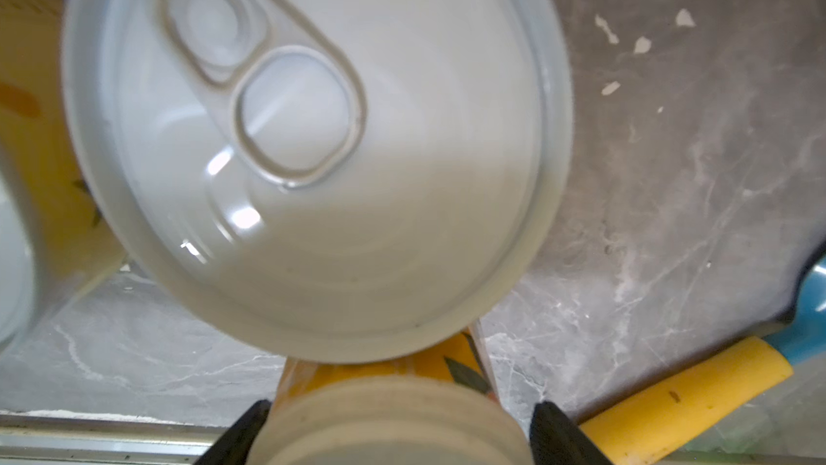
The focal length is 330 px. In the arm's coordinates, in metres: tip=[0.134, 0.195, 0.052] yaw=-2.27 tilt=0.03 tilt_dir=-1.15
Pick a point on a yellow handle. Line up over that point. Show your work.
Yellow handle: pixel (680, 394)
Going straight down, the gripper lands at: (400, 306)
Gap right in the image ≈ 0.127 m
Gap up in the image ≈ -0.039 m
Image right, in the arm's axes = (cos(yaw), sin(yaw)) = (cos(-2.27), sin(-2.27)) = (-0.644, -0.765)
Image up, in the arm's axes = (-sin(yaw), cos(yaw)) = (0.765, -0.644)
Move = gap right × image right + gap up × image up = 0.127 × (-0.644, -0.765) + (-0.039) × (0.765, -0.644) = (-0.112, -0.072) m
Target = tip + move = (0.134, 0.195) + (-0.112, -0.072) = (0.022, 0.123) m
Length of the move = √((-0.112)² + (-0.072)²) = 0.133 m
Lined up to begin with (within 0.02 m)? 0.133 ≥ 0.02, so no
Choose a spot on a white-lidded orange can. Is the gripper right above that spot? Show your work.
White-lidded orange can: pixel (388, 455)
Going straight down, the gripper lands at: (400, 306)
Gap right in the image ≈ -0.003 m
Gap up in the image ≈ 0.026 m (measured in the arm's xy plane; from this camera angle, the point appears below the landing spot)
Image right, in the arm's axes = (cos(yaw), sin(yaw)) = (cos(-2.27), sin(-2.27)) = (-0.644, -0.765)
Image up, in the arm's axes = (-sin(yaw), cos(yaw)) = (0.765, -0.644)
Move = gap right × image right + gap up × image up = -0.003 × (-0.644, -0.765) + 0.026 × (0.765, -0.644) = (0.022, -0.014) m
Target = tip + move = (0.134, 0.195) + (0.022, -0.014) = (0.156, 0.181) m
Length of the move = √(0.022² + (-0.014)²) = 0.026 m
Lined up (within 0.02 m)? 0.026 ≥ 0.02, so no
